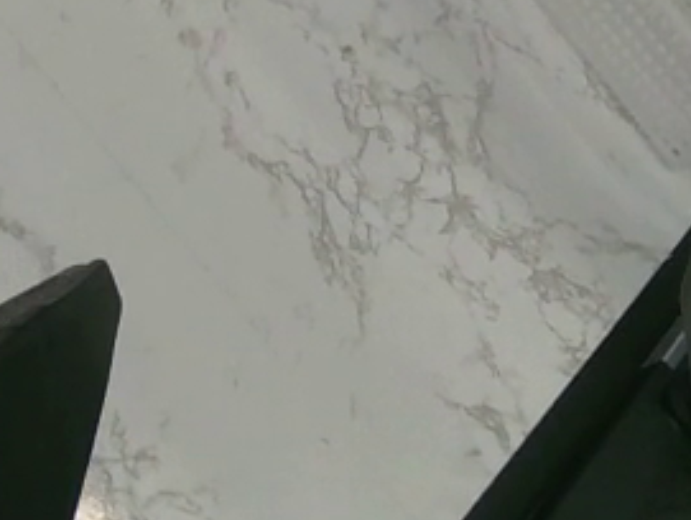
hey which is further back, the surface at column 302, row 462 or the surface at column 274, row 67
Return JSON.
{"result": "surface at column 274, row 67"}
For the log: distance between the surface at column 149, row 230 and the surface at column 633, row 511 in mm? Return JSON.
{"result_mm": 303}
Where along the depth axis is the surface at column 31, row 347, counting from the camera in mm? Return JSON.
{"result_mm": 120}
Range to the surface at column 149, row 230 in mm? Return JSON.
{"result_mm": 487}
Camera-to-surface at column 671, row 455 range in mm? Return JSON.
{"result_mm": 583}
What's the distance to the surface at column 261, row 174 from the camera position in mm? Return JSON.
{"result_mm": 527}
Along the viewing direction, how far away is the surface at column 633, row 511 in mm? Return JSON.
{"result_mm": 556}
